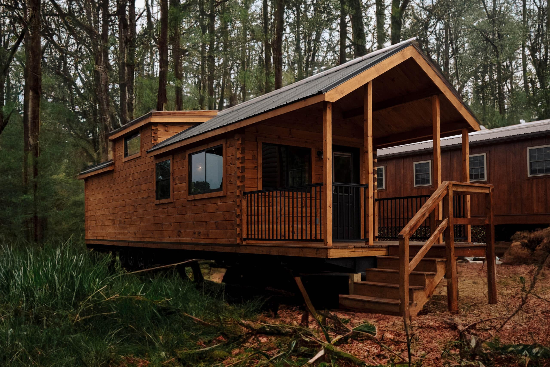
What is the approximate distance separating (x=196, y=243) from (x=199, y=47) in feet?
60.4

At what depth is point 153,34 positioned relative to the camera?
24375 mm

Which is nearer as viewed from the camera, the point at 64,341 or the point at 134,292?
the point at 64,341

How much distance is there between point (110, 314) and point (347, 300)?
10.6ft

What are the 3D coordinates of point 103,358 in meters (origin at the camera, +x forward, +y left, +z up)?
(5.04, 1.76, -1.79)

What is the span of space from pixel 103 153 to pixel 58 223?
4.09 metres

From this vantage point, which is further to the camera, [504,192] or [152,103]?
[152,103]

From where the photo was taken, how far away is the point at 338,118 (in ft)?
35.0

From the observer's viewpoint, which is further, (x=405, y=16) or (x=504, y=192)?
(x=405, y=16)

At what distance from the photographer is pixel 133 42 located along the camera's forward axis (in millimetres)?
18984

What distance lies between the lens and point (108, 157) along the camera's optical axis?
20094 mm

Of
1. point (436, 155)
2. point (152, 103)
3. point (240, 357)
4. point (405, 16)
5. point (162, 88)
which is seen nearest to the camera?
point (240, 357)

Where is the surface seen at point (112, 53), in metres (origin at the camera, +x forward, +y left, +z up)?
(24.31, 8.04, 6.44)

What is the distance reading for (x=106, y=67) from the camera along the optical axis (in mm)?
20828

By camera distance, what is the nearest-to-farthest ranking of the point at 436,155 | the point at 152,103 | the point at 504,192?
the point at 436,155 → the point at 504,192 → the point at 152,103

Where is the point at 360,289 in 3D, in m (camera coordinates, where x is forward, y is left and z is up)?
(7.29, -1.27, -1.58)

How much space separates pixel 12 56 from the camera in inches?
561

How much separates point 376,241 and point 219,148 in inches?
143

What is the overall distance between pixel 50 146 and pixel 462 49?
23693 mm

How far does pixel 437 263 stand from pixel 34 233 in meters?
13.4

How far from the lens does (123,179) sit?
13930mm

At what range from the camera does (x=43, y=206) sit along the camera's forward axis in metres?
16.5

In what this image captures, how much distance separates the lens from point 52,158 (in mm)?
17953
